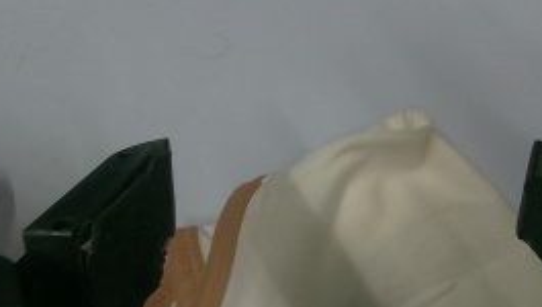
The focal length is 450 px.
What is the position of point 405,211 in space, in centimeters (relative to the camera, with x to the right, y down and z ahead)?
(4.7, 2.0, 15.3)

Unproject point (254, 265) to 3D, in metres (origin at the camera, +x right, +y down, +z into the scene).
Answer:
(-0.005, 0.037, 0.149)

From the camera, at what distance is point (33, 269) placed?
0.065 meters

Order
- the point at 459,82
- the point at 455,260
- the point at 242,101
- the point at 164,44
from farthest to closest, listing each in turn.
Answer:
the point at 164,44
the point at 242,101
the point at 459,82
the point at 455,260

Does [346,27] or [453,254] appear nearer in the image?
[453,254]

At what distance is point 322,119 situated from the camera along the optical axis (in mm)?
180

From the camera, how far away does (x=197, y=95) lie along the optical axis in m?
0.202

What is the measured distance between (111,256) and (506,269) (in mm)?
120

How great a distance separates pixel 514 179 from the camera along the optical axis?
0.149 metres

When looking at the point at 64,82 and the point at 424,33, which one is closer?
the point at 424,33

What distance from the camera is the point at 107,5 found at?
0.247 meters

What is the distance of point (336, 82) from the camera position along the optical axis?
18.6 centimetres

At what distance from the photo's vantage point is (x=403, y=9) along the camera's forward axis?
0.647 ft

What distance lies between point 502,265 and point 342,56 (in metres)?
0.105

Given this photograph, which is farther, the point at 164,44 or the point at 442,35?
the point at 164,44

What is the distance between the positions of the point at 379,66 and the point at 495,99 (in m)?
0.048

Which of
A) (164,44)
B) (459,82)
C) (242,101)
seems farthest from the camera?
(164,44)

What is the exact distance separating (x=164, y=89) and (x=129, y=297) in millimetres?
144

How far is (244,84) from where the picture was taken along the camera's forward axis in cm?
19.8

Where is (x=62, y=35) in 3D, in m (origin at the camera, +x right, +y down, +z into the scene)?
(-0.111, -0.063, 0.243)

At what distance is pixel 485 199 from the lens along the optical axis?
0.148 m

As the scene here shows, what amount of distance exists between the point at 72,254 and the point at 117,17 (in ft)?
0.668

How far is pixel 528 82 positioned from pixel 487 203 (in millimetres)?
55
